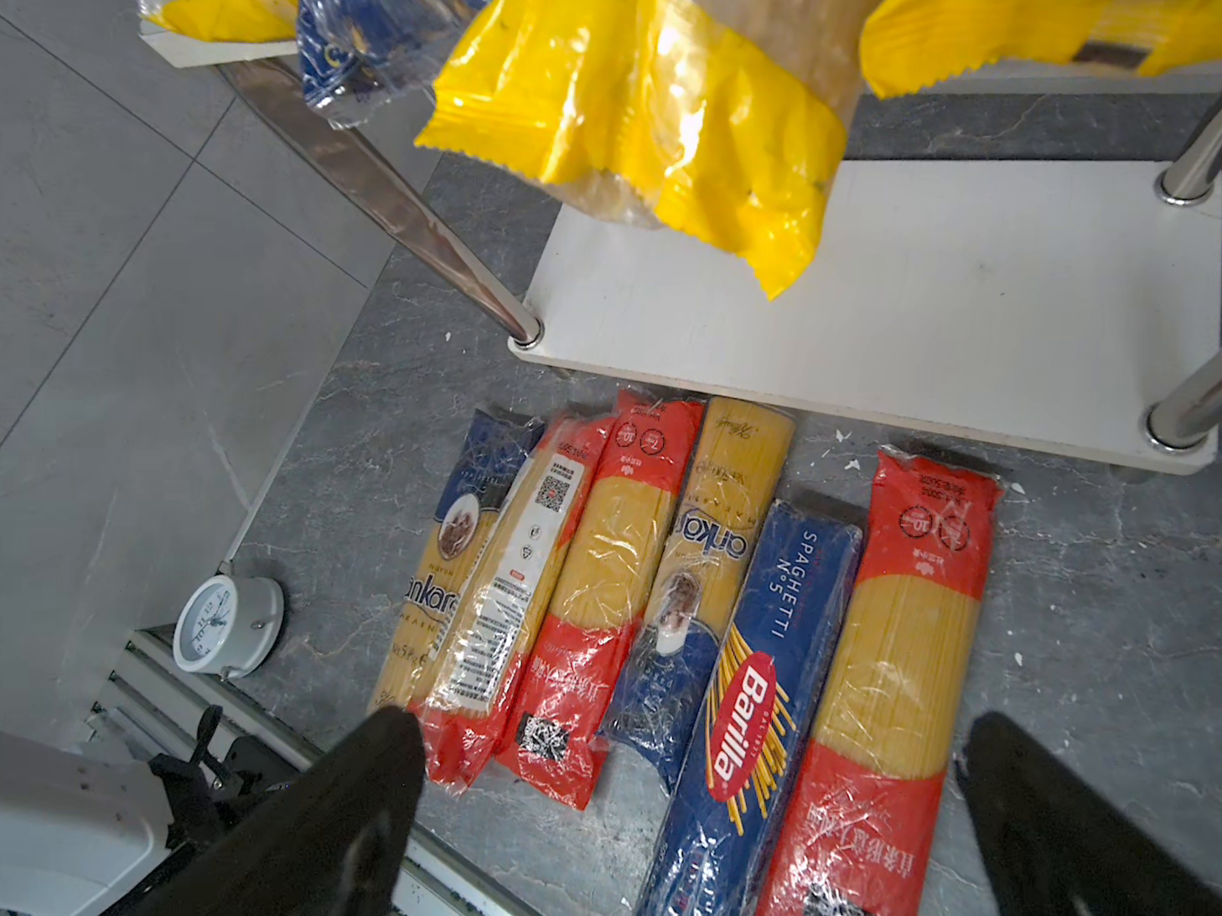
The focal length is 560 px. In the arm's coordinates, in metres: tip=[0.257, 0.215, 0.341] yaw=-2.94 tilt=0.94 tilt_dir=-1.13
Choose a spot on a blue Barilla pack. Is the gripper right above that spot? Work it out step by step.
Blue Barilla pack: pixel (718, 834)
Spot straight below the gripper: (831, 702)
Offset right in the picture ≈ -0.071 m
Offset up in the picture ≈ -0.065 m
Picture right, in the arm's axes = (cos(yaw), sin(yaw)) = (cos(-2.94), sin(-2.94)) = (-0.980, -0.200)
Picture up, in the arm's axes = (-sin(yaw), cos(yaw)) = (0.200, -0.980)
Move = offset right · picture right + offset up · picture up = -0.071 · (-0.980, -0.200) + (-0.065) · (0.200, -0.980) = (0.057, 0.078) m
Target = tip + move = (0.257, 0.215) + (0.057, 0.078) = (0.314, 0.293) m
Distance to move = √(0.057² + 0.078²) = 0.097 m
Lined up (within 0.02 m)? 0.097 ≥ 0.02, so no
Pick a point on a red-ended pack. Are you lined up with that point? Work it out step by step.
Red-ended pack: pixel (556, 750)
Spot straight below the gripper: (831, 702)
Offset right in the picture ≈ -0.195 m
Offset up in the picture ≈ -0.027 m
Picture right, in the arm's axes = (cos(yaw), sin(yaw)) = (cos(-2.94), sin(-2.94)) = (-0.980, -0.200)
Picture up, in the arm's axes = (-sin(yaw), cos(yaw)) = (0.200, -0.980)
Move = offset right · picture right + offset up · picture up = -0.195 · (-0.980, -0.200) + (-0.027) · (0.200, -0.980) = (0.186, 0.065) m
Target = tip + move = (0.257, 0.215) + (0.186, 0.065) = (0.443, 0.280) m
Distance to move = √(0.186² + 0.065²) = 0.197 m
Lined up (within 0.02 m)? 0.197 ≥ 0.02, so no
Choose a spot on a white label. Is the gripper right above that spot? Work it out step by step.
White label: pixel (534, 536)
Spot straight below the gripper: (831, 702)
Offset right in the picture ≈ -0.215 m
Offset up in the picture ≈ 0.111 m
Picture right, in the arm's axes = (cos(yaw), sin(yaw)) = (cos(-2.94), sin(-2.94)) = (-0.980, -0.200)
Picture up, in the arm's axes = (-sin(yaw), cos(yaw)) = (0.200, -0.980)
Move = offset right · picture right + offset up · picture up = -0.215 · (-0.980, -0.200) + 0.111 · (0.200, -0.980) = (0.233, -0.066) m
Target = tip + move = (0.257, 0.215) + (0.233, -0.066) = (0.490, 0.149) m
Distance to move = √(0.233² + (-0.066)²) = 0.242 m
Lined up (within 0.02 m)? 0.242 ≥ 0.02, so no
